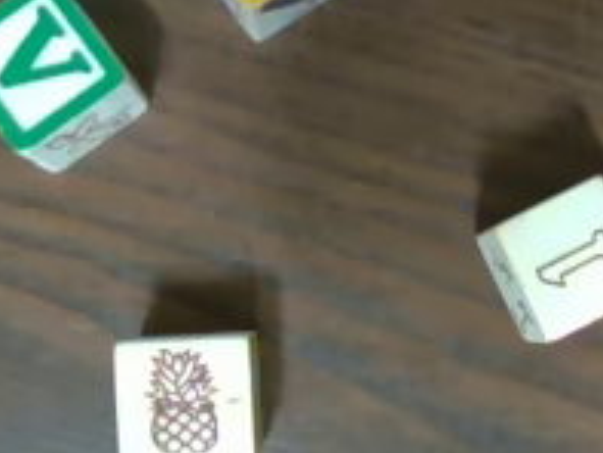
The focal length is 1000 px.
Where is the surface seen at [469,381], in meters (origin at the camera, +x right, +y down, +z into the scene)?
(0.044, 0.040, 0.254)

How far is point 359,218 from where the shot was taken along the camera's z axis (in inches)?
10.16

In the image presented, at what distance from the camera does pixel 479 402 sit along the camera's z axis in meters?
0.253

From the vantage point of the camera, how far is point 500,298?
25.6 cm

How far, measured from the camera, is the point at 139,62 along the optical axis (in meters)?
0.263

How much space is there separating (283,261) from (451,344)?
4.8 centimetres

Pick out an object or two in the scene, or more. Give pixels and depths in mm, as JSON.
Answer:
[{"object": "pineapple cube", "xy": [188, 402], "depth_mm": 224}]

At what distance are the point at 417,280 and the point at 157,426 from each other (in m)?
0.077

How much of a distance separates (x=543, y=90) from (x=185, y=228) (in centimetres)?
9.9

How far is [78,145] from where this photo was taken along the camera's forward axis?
24.9 centimetres

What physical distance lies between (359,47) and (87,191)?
0.078 m

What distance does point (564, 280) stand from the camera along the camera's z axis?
225 mm

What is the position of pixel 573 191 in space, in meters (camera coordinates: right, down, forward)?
(0.063, -0.008, 0.227)

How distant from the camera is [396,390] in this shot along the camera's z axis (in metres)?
0.254

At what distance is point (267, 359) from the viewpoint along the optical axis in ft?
0.838
